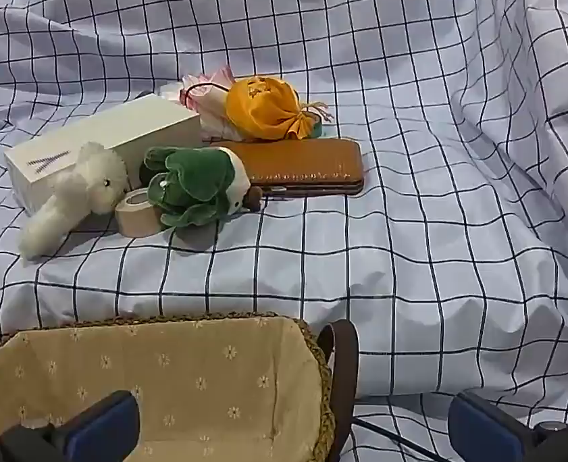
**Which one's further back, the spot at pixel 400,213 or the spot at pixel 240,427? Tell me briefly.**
The spot at pixel 400,213, it's more distant.

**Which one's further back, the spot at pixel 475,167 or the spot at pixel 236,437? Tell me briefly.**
The spot at pixel 475,167, it's more distant.

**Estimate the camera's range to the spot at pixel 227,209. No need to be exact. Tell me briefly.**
About 396 mm from the camera.

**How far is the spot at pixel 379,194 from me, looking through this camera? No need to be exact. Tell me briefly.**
Its depth is about 428 mm.

